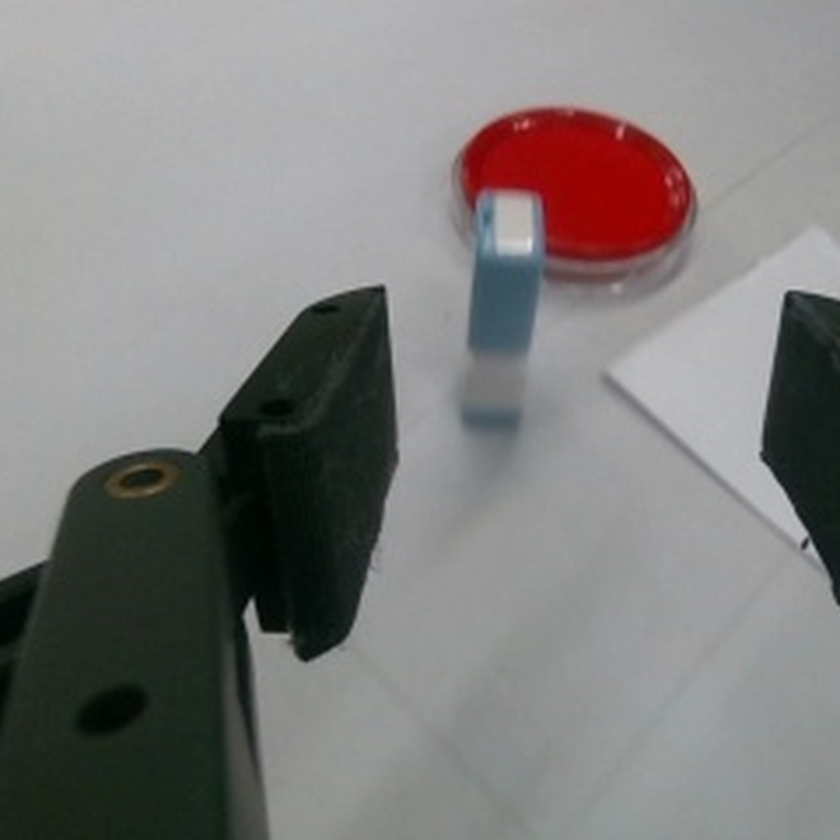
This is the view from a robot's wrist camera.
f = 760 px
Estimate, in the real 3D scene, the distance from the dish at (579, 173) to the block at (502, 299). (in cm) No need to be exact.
10 centimetres.
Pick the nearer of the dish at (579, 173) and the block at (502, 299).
The block.
